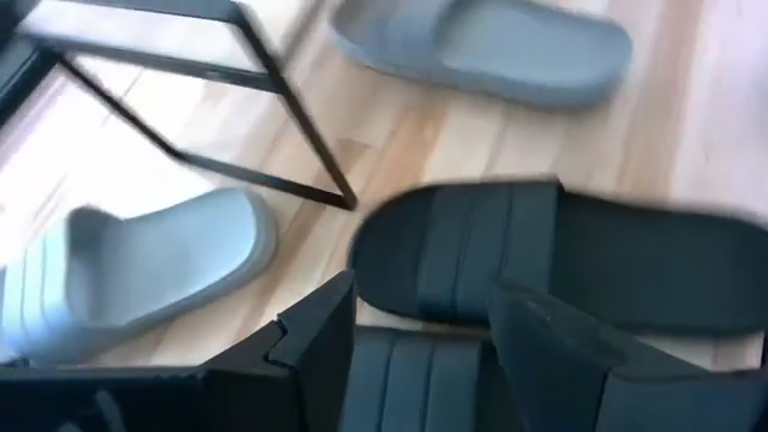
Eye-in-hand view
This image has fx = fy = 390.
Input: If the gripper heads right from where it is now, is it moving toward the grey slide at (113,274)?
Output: no
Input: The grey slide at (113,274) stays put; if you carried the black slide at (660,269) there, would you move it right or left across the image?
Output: left
